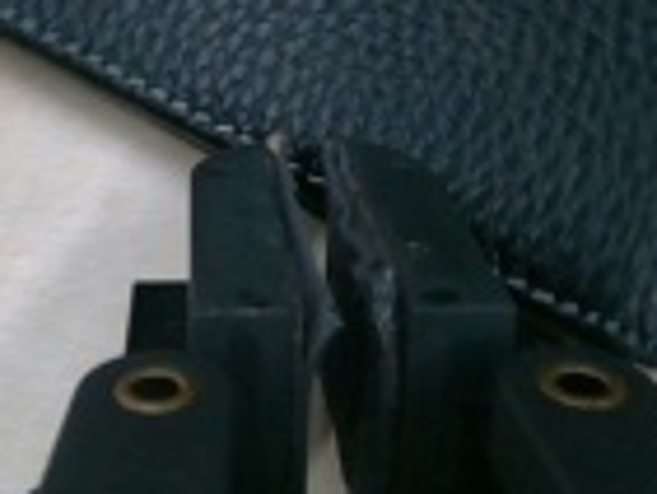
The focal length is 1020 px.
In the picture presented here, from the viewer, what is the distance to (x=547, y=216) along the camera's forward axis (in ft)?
0.345

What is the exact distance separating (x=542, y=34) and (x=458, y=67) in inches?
0.43

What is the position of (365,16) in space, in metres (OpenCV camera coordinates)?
(0.004, -0.026, 0.112)

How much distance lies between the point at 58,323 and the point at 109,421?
2.09 inches

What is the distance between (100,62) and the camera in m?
0.112

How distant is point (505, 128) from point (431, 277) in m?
0.042

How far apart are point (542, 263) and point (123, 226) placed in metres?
0.047

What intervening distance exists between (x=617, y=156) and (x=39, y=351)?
67mm

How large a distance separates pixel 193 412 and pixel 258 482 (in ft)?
0.039

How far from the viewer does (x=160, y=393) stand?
0.067 meters

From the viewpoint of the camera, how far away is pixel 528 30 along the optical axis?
115 millimetres

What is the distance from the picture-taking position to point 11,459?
10.9 cm

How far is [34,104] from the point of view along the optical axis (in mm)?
120

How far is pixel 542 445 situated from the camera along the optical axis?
0.064 m

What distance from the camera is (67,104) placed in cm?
12.0

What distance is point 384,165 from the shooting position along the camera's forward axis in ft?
0.302

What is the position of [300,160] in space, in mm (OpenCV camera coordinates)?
(-3, -8, 98)

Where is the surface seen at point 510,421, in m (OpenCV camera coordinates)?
(0.011, 0.011, 0.068)

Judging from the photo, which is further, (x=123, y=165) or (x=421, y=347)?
(x=123, y=165)
